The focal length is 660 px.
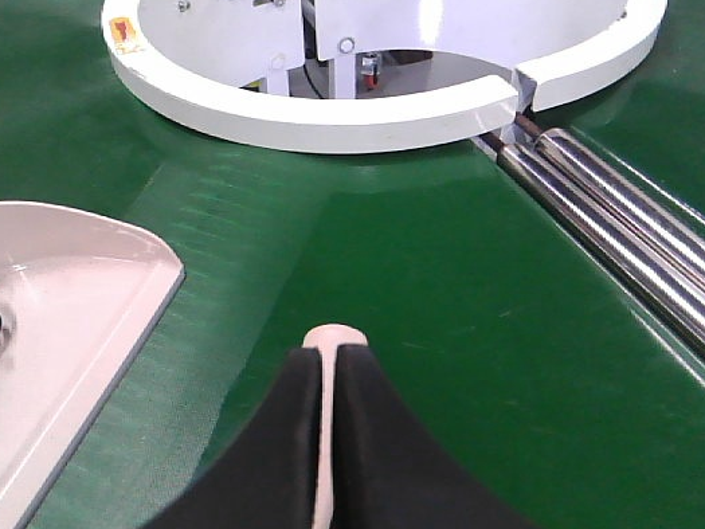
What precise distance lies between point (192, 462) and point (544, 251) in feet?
0.953

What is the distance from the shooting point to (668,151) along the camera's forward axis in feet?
1.969

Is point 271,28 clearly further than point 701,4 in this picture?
Yes

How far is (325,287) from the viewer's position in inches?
19.00

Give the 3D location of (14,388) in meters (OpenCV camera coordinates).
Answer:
(-0.216, 0.079, 0.424)

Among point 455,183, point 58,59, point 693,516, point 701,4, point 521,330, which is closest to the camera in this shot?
point 693,516

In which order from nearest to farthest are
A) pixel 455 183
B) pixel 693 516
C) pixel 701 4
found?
1. pixel 693 516
2. pixel 455 183
3. pixel 701 4

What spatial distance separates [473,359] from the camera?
0.438 m

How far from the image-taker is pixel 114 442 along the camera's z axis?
0.399 metres

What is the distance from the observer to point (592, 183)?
570mm

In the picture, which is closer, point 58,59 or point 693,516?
point 693,516

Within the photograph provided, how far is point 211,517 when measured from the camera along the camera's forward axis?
0.074 metres

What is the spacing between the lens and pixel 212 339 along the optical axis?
17.79 inches

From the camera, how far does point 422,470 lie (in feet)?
0.285

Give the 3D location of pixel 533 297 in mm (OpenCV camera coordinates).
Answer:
(126, 23, 473)

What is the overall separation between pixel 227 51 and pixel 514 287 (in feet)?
2.169

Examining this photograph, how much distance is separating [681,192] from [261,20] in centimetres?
67.2

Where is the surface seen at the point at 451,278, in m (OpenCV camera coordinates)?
(0.072, 0.010, 0.488)

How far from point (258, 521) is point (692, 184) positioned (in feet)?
1.907

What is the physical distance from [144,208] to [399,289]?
22.7 centimetres

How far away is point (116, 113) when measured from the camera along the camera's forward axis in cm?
65.0

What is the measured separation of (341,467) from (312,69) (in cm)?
108.2
